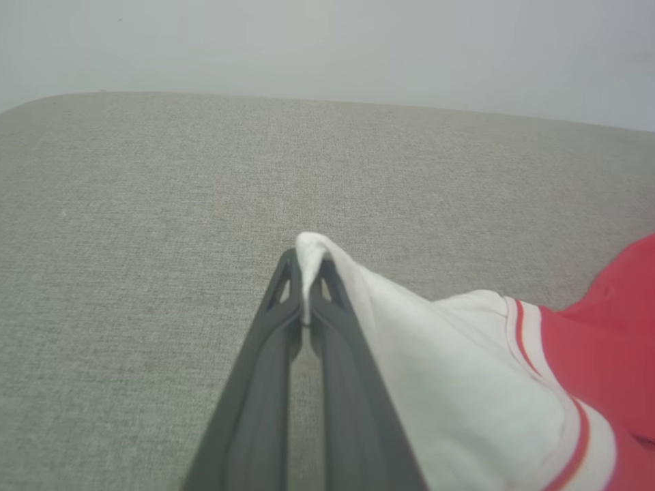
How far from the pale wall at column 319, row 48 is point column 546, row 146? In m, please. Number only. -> 0.364
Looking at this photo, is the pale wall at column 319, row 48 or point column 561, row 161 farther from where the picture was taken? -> pale wall at column 319, row 48
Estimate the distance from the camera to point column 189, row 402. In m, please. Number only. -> 0.146
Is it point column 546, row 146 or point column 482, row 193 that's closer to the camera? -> point column 482, row 193
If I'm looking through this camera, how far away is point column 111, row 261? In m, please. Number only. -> 0.189
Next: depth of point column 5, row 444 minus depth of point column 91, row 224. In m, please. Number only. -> -0.081
